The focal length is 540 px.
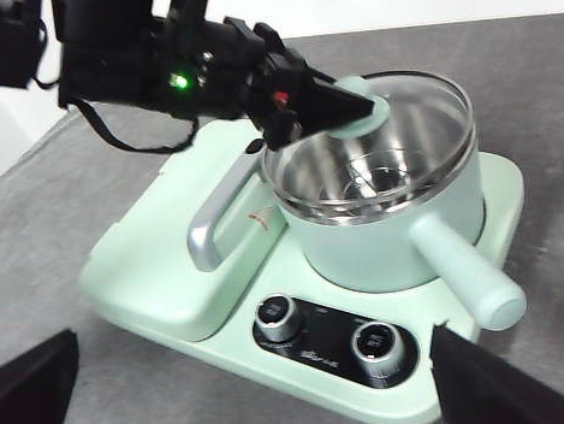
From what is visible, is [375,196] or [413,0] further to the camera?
[413,0]

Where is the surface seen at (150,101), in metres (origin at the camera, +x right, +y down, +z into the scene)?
(-0.081, -0.068, 0.333)

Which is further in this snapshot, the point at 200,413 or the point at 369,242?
the point at 200,413

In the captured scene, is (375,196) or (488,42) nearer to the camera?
(375,196)

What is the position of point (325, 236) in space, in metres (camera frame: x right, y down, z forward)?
(0.031, 0.018, 0.395)

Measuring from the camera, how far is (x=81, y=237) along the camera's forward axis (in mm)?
710

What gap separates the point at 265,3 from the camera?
882mm

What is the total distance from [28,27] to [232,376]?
0.327m

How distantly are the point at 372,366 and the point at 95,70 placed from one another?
0.257m

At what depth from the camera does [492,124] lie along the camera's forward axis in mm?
592

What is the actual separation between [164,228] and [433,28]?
489mm

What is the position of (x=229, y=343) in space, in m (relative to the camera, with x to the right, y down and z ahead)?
(-0.043, 0.107, 0.439)

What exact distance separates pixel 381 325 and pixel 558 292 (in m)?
0.156

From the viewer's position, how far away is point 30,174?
0.891 meters

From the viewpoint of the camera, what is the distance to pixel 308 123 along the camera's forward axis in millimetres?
383

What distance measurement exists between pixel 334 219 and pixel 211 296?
13.2 centimetres

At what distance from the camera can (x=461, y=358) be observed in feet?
0.347

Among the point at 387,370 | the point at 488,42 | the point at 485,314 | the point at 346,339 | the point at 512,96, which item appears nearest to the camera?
the point at 485,314

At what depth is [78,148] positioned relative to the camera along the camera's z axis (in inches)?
35.22

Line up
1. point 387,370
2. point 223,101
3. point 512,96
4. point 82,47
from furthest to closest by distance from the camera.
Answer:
point 512,96 → point 387,370 → point 223,101 → point 82,47

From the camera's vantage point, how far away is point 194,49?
0.320m

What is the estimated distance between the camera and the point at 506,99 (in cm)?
61.1

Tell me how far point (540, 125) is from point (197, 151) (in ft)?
1.166
